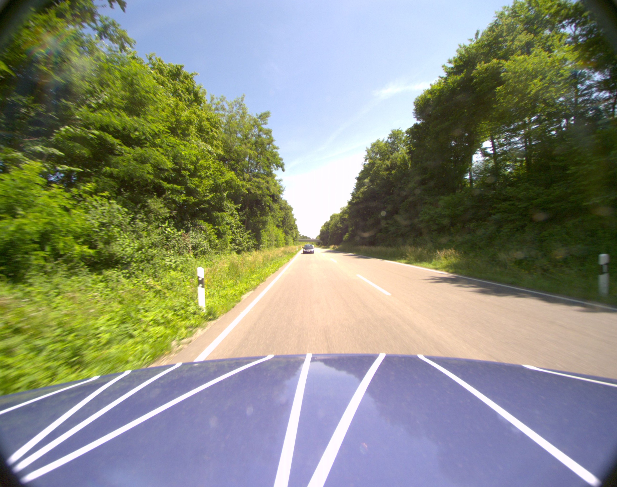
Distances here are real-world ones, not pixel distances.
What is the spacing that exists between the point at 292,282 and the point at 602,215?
1314 cm

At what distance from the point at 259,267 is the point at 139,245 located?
24.0 ft

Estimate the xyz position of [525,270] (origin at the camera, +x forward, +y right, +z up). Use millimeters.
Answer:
(9522, 9475, -1105)

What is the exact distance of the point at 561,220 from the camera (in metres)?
10.8

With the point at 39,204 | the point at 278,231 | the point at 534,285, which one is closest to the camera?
the point at 39,204

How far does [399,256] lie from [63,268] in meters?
19.1

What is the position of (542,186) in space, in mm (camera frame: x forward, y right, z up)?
(11974, 12880, 3279)

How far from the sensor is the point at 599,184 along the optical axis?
9.31 metres

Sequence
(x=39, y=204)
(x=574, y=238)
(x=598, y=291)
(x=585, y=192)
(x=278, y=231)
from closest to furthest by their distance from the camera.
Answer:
(x=39, y=204) → (x=598, y=291) → (x=574, y=238) → (x=585, y=192) → (x=278, y=231)

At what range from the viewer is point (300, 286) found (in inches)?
338

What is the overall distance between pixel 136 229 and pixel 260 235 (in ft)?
72.8

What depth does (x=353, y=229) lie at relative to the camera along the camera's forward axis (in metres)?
50.3

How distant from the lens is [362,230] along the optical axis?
42139 mm

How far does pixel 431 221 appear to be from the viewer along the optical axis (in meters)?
20.4

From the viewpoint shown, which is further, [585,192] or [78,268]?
[585,192]

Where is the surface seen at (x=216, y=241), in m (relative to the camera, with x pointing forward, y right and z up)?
(14.78, -6.35, 0.30)

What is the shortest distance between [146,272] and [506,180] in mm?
22085

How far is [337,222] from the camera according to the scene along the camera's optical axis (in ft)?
247

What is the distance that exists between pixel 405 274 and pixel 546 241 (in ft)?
22.9

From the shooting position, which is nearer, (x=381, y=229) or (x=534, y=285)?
(x=534, y=285)

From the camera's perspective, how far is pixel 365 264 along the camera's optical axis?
51.0ft

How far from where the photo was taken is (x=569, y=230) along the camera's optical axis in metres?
9.39

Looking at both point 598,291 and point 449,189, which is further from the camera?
point 449,189
